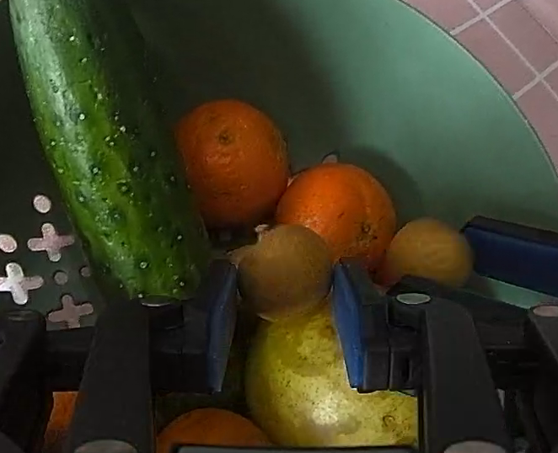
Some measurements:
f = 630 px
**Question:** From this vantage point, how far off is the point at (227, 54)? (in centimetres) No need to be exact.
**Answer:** 22cm

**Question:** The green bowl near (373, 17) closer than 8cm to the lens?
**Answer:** No

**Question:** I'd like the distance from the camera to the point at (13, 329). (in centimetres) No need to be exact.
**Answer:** 9cm

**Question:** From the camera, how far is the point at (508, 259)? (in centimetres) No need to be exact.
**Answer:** 16cm

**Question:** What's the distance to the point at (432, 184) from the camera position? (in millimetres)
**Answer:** 221mm

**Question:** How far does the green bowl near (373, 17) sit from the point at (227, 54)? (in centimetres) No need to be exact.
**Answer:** 5cm

